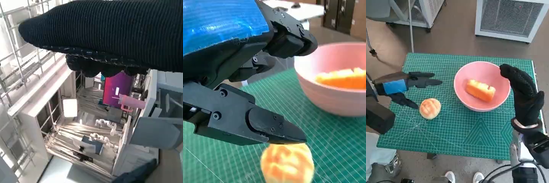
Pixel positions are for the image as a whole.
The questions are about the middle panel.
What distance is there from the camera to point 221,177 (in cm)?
22.8

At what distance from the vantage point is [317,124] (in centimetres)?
29.8

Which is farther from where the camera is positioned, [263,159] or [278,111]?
[278,111]

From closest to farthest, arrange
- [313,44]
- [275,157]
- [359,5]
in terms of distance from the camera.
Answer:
[313,44], [275,157], [359,5]

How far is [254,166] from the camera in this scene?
0.238m

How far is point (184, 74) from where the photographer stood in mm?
58

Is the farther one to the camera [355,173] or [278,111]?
[278,111]

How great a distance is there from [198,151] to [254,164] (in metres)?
0.117

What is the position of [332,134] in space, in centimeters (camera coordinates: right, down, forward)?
(10.4, 7.6, 27.4)

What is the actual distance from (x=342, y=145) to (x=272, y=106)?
0.543 feet

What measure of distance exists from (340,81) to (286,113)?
126mm

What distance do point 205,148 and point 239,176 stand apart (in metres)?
0.094

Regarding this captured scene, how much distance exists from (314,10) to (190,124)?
38.21 inches

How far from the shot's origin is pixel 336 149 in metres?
0.249

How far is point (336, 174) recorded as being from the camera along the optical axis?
0.218 metres

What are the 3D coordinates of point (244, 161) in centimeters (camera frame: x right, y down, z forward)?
(-5.1, 11.9, 24.7)

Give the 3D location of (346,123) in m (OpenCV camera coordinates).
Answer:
(0.135, 0.059, 0.291)

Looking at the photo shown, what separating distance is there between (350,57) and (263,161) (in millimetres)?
298

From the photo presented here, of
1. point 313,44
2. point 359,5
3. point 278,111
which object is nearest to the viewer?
point 313,44

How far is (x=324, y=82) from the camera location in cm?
28.7

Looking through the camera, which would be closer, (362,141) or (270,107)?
(362,141)

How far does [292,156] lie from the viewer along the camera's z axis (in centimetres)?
20.1

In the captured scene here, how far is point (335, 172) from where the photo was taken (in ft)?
0.721
